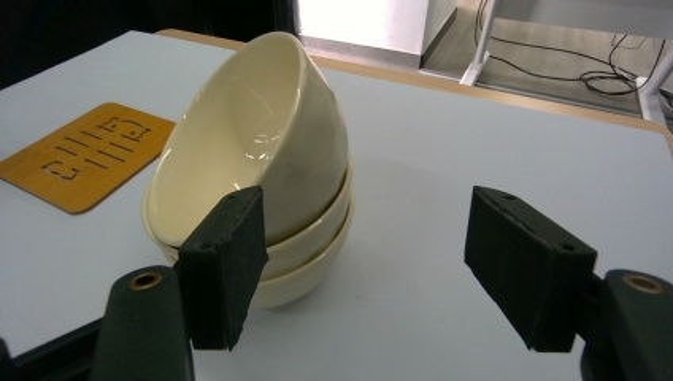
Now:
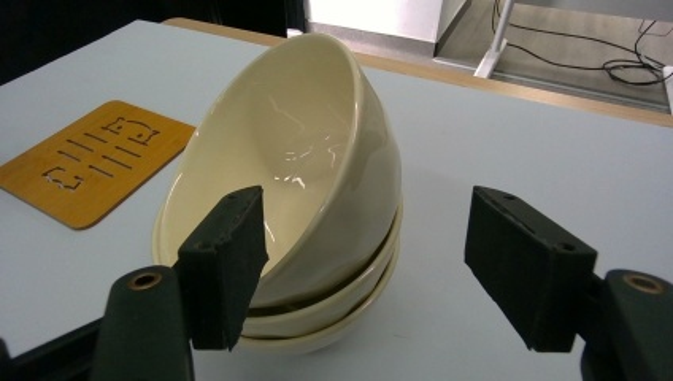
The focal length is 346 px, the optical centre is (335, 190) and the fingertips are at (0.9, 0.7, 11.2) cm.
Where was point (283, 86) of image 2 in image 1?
[256, 79]
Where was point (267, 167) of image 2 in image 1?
[242, 148]
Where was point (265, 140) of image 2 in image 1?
[242, 126]
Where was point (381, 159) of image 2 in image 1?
[332, 136]
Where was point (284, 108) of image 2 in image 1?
[257, 98]
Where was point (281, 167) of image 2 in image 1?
[256, 148]
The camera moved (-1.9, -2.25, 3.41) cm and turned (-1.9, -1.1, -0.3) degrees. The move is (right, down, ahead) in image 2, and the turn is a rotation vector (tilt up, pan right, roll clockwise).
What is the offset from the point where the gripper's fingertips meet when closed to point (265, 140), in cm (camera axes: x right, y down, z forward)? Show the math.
Same point in image 1: (242, 126)
Lens distortion: small
Without the rotation = (242, 126) rotated by (1.9, 1.1, 0.3) degrees = (249, 114)
Disparity in y = 114 - 140 = -26 px
Pixels from centre = 114 - 190 = -76 px
Depth = (focal length · move down - pixels from centre · move ahead) / disparity = (346 · (-2.25) - (-76) · 3.41) / (-26) = (-778.5 - (-259.16)) / (-26) = -519.34 / (-26) = 20.0 cm
Right of the camera = (x - centre x) · depth / focal length = (265 - 335) · 20.0 / 346 = -4.0 cm
Down from the camera = (y - centre y) · depth / focal length = (140 - 190) · 20.0 / 346 = -2.9 cm
From the fingertips = (right, down, depth) - fingertips = (-4.0, -2.9, 20.0) - (0.9, 0.7, 11.2) = (-4.9, -3.6, 8.8) cm
Between the fingers? no
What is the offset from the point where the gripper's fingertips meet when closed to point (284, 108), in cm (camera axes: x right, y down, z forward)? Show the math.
Same point in image 1: (257, 98)
Lens distortion: small
Without the rotation = (257, 98) rotated by (1.9, 1.1, 0.3) degrees = (264, 86)
Disparity in y = 86 - 108 = -22 px
Pixels from centre = 86 - 190 = -104 px
Depth = (focal length · move down - pixels from centre · move ahead) / disparity = (346 · (-2.25) - (-104) · 3.41) / (-22) = (-778.5 - (-354.64)) / (-22) = -423.86 / (-22) = 19.3 cm
Right of the camera = (x - centre x) · depth / focal length = (284 - 335) · 19.3 / 346 = -2.8 cm
Down from the camera = (y - centre y) · depth / focal length = (108 - 190) · 19.3 / 346 = -4.6 cm
From the fingertips = (right, down, depth) - fingertips = (-2.8, -4.6, 19.3) - (0.9, 0.7, 11.2) = (-3.7, -5.3, 8.1) cm
Between the fingers? no
